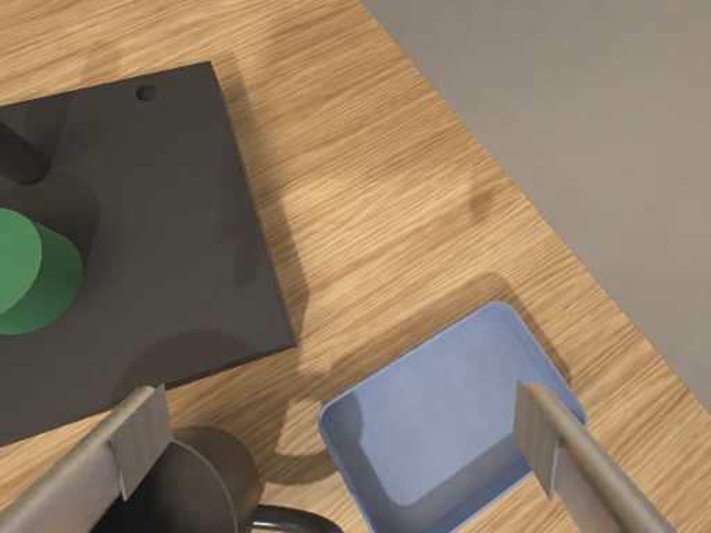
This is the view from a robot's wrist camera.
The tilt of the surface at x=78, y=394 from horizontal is 0°.
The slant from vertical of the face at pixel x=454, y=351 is 90°.
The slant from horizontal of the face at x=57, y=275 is 90°.
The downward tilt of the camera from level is 73°.
